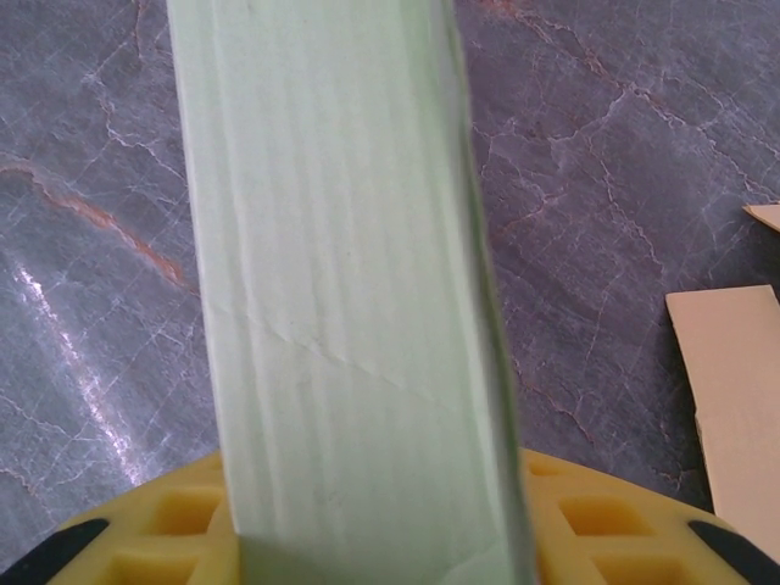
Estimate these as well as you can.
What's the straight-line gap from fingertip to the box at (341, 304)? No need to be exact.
2 inches
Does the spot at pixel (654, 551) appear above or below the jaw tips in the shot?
below
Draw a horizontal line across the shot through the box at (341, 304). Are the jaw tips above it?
no
